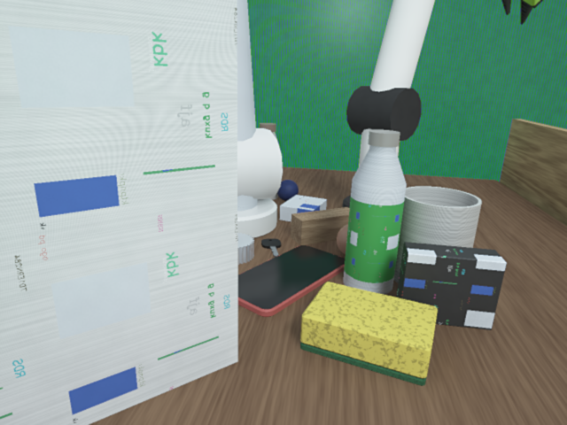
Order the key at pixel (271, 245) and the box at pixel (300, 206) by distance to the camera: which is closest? key
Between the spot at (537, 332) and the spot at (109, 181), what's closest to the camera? spot at (109, 181)
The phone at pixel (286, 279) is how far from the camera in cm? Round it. 44
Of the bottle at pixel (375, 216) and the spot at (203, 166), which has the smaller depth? spot at (203, 166)
